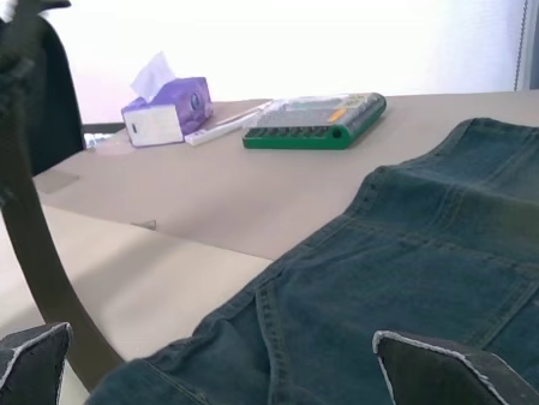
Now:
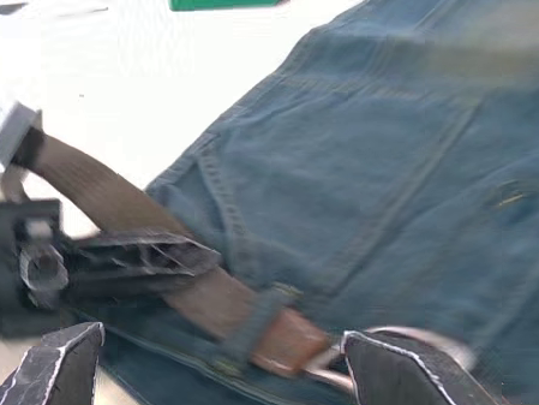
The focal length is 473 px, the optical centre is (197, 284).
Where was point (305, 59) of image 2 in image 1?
[373, 201]
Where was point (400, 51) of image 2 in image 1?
[470, 205]
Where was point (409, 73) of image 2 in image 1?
[477, 231]
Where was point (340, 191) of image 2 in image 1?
hidden
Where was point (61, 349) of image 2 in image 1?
on the gripper
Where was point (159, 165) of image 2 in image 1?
[220, 296]
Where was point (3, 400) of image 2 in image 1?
on the gripper
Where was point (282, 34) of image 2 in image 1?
[355, 175]
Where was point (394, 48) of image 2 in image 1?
[464, 201]
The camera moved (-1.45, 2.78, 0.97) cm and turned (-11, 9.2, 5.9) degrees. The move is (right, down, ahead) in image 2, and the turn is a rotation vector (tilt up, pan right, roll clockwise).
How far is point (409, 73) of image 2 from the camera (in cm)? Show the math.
Same point in image 1: (477, 231)
Lens distortion: small
Without the rotation = (477, 231) rotated by (11, -9.2, -5.9) degrees = (381, 119)
Shift in y = 119 - 73 = 46 px
Pixels from centre = 119 - 284 = -165 px
Depth = (focal length × move down - pixels from centre × move ahead) / shift = (473 × 2.78 - (-165) × 0.97) / 46 = (1314.94 - (-160.05)) / 46 = 1474.99 / 46 = 32.1 cm
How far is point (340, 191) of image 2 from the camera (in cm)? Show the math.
Same point in image 1: hidden, so can't triangulate
Estimated depth ≈ 25.1 cm
